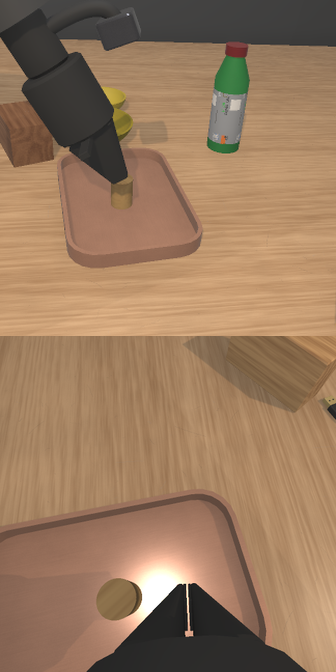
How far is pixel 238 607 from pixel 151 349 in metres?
0.303

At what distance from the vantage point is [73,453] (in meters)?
0.231

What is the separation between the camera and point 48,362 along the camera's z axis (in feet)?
0.905

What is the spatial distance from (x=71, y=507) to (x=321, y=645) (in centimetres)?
23.0

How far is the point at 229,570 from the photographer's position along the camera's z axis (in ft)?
0.607

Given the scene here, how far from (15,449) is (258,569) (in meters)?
0.249

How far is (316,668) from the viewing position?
0.529 feet

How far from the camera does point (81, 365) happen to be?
27.5 centimetres

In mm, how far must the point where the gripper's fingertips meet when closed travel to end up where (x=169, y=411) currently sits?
197

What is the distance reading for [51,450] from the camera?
0.760 ft

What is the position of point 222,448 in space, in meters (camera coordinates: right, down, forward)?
(0.057, -0.057, 0.232)

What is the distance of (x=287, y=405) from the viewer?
25.0 centimetres

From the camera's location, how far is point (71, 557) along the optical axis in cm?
19.1

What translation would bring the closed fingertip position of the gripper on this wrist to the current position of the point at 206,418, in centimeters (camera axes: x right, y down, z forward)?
(3.2, -14.3, 12.3)

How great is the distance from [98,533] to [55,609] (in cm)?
6.2

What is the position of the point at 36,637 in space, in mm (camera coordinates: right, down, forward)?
(-92, 94, 171)

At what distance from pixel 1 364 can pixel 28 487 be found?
164 millimetres

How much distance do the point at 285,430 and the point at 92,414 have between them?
8.14 inches

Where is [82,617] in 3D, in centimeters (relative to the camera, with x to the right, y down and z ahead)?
(-6.2, 8.3, 17.5)

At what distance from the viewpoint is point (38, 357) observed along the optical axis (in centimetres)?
27.9
